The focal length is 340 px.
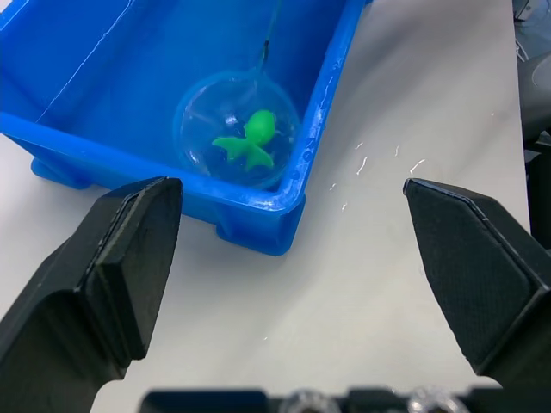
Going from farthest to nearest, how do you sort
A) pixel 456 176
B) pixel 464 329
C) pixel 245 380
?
pixel 456 176 > pixel 245 380 > pixel 464 329

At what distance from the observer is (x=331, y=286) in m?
0.215

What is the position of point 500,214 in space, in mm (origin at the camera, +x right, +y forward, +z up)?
(47, 69, -2)

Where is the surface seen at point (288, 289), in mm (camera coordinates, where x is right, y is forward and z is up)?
(9, 214, -54)

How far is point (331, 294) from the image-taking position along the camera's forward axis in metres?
0.213

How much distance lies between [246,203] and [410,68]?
0.242m

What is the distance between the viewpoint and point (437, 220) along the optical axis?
8.1 cm

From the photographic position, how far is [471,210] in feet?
0.229

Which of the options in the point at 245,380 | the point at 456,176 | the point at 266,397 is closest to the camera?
the point at 266,397

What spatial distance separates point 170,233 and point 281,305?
0.139 metres

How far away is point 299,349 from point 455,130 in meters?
0.212

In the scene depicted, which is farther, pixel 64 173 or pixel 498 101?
pixel 498 101

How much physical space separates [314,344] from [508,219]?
15.8 cm

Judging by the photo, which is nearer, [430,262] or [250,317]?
[430,262]

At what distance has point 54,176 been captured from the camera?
22.8cm

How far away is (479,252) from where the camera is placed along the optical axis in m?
0.067

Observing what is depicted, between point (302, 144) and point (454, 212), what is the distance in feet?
0.296

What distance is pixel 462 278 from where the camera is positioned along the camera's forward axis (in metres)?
0.071

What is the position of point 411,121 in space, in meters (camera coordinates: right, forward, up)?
(0.114, 0.277, 0.068)

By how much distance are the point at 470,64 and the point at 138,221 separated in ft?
1.132

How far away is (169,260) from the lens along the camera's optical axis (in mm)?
85

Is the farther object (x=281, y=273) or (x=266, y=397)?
(x=281, y=273)

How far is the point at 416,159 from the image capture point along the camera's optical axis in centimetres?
26.0
